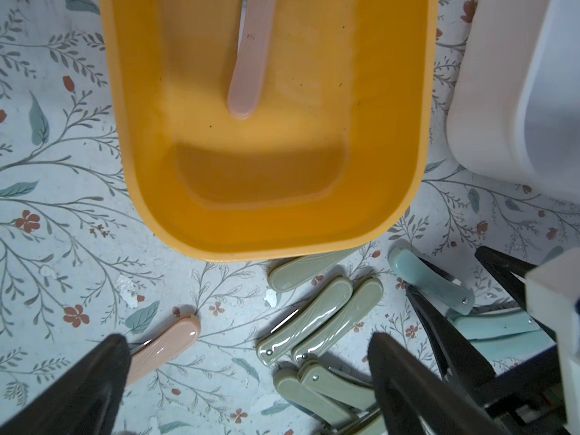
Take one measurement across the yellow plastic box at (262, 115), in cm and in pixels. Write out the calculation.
Physical size ≈ 16.2 cm
Endpoints: (115, 115), (429, 115)
Size in the image = 429 - 115 = 314 px
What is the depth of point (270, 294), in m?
0.220
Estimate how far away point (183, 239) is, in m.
0.139
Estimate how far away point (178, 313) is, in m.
0.216
